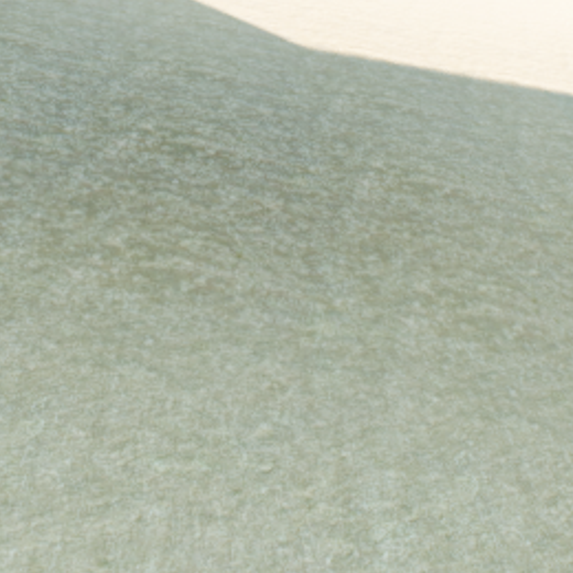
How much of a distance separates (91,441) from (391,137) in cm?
922

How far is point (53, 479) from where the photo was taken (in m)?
5.04

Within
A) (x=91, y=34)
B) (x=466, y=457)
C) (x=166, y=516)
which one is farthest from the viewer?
(x=91, y=34)

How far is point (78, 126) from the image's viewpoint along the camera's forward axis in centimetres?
1080

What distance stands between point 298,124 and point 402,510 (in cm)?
856

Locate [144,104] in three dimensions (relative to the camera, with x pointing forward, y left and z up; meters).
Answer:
(12.14, 2.44, 2.94)

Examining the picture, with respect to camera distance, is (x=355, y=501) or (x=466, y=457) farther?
(x=466, y=457)

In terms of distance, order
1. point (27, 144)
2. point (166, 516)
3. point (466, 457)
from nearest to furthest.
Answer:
1. point (166, 516)
2. point (466, 457)
3. point (27, 144)

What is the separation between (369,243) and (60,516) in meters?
5.84

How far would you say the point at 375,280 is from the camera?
8.70 metres

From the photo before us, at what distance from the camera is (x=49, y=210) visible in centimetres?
849

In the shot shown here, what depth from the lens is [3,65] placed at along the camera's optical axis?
40.7 ft

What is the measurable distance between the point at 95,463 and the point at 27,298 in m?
2.34

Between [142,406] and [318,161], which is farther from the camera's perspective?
[318,161]

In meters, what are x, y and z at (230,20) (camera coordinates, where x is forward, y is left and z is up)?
(18.04, 1.48, 6.22)

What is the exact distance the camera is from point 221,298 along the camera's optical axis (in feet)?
25.1

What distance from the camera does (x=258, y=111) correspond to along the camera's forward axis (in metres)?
13.0

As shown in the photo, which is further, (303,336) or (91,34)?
(91,34)

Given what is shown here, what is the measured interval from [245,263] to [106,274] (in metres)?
1.68

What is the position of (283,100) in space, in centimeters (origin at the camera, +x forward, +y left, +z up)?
(1376, 15, 333)

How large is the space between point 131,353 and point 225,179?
434cm

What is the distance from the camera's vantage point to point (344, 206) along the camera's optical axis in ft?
33.9

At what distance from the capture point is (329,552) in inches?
199
